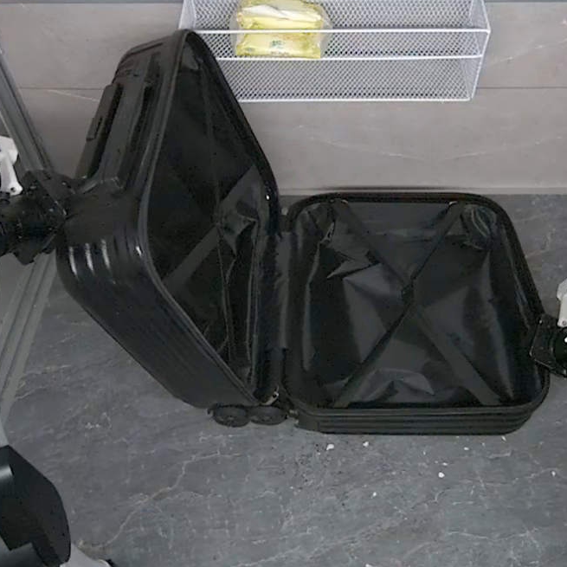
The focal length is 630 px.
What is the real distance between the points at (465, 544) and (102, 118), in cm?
70.4
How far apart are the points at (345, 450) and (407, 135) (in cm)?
56.9
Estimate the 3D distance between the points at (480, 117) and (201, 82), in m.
0.521
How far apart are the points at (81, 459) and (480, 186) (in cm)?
86.7
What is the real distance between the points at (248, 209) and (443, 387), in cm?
42.7
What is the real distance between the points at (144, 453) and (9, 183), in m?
0.438
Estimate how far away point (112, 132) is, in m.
0.709
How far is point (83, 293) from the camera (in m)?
0.632
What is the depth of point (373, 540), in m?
0.833
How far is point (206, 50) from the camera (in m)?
0.862
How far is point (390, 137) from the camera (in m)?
1.143
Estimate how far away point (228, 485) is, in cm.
87.8
